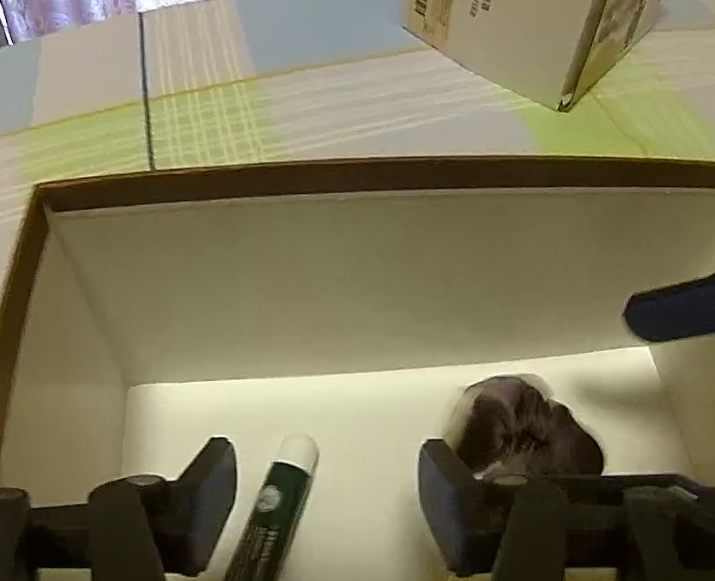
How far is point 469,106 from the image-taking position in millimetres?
385

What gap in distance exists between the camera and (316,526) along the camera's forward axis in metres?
0.228

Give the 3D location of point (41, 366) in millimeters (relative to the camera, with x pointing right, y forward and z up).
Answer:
(-86, 158, -20)

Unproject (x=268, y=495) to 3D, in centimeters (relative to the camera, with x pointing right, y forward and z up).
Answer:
(-3.3, 22.7, -7.6)

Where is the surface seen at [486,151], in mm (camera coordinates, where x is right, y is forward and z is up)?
(75, 363, 81)

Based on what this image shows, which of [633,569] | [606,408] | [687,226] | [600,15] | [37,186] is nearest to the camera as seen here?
[633,569]

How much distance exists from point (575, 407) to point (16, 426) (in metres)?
0.217

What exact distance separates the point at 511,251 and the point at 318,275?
6.5cm

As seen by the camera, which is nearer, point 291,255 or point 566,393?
point 291,255

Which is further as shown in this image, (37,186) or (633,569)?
(37,186)

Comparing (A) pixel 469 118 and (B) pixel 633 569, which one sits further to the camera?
(A) pixel 469 118

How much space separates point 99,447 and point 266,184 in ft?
0.360

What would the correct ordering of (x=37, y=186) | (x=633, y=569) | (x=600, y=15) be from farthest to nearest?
(x=600, y=15) → (x=37, y=186) → (x=633, y=569)

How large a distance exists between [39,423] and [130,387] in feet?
0.328

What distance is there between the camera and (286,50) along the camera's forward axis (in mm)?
420

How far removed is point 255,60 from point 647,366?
1.027 feet

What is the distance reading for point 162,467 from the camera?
235 mm

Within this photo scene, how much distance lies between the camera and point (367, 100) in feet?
1.280

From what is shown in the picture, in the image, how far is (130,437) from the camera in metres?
0.239

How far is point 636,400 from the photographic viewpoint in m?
0.266

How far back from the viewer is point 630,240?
21.2cm

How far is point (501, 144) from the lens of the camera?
14.44 inches

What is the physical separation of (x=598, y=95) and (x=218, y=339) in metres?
0.315
